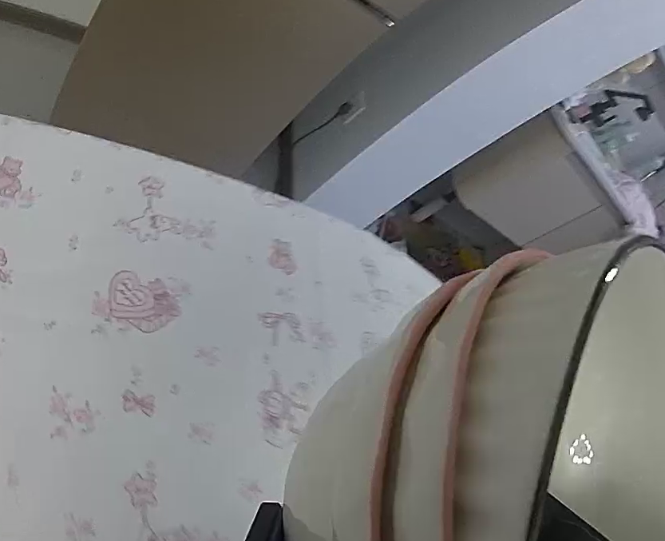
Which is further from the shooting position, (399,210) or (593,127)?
(399,210)

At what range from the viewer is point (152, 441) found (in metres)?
0.230

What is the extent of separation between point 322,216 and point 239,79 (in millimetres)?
692

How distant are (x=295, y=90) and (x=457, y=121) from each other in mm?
433

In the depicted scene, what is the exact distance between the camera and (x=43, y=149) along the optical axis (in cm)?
26.7

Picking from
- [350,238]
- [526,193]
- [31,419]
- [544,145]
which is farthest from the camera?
[526,193]

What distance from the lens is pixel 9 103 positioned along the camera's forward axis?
105.1cm

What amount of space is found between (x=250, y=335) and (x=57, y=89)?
1.268 meters

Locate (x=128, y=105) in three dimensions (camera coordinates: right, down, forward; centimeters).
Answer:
(-45.0, -38.6, 98.7)

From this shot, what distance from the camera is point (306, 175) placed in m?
1.481

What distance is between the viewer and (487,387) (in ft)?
0.224

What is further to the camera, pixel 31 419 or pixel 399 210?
pixel 399 210

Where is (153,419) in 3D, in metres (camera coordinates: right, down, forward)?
(-0.096, 0.074, 0.237)

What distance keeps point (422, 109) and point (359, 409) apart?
118.6 cm

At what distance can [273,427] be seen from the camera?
284mm

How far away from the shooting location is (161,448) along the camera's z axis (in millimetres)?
232

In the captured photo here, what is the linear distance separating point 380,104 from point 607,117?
91.7cm

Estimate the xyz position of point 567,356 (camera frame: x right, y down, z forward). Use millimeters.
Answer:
(32, 11, 61)

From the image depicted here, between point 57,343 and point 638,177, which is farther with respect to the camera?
point 638,177

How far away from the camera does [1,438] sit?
0.180 m

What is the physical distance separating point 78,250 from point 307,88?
0.852 metres

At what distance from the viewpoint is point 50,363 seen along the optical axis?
8.47 inches

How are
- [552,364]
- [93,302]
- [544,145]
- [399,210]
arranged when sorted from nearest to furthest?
[552,364]
[93,302]
[544,145]
[399,210]
